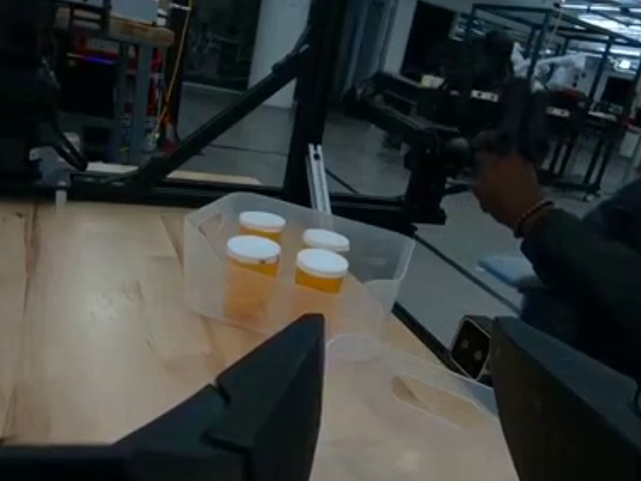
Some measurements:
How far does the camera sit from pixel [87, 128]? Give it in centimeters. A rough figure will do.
Approximately 315 centimeters
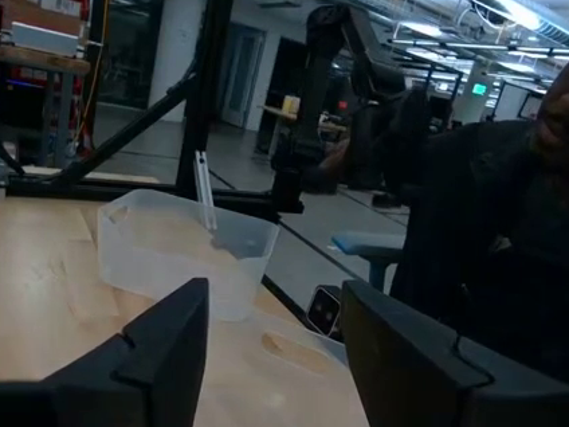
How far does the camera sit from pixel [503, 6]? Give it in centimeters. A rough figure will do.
Approximately 471 centimeters
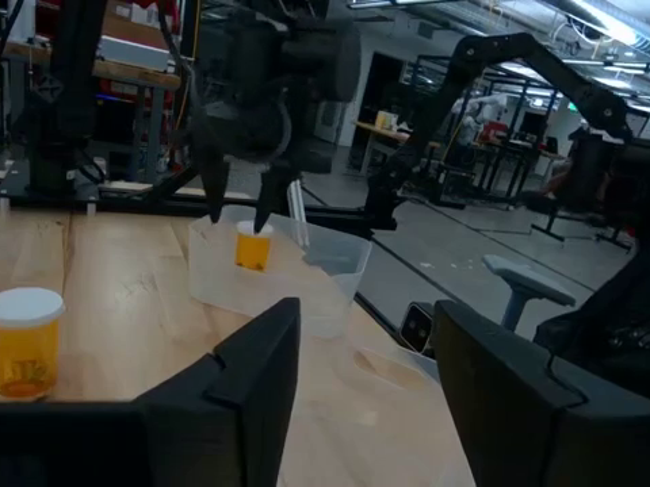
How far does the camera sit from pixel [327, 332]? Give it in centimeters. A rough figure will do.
Approximately 48 centimeters
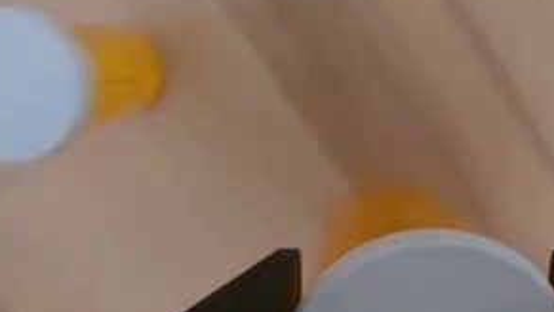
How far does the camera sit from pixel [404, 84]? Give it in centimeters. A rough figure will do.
Approximately 17 centimeters
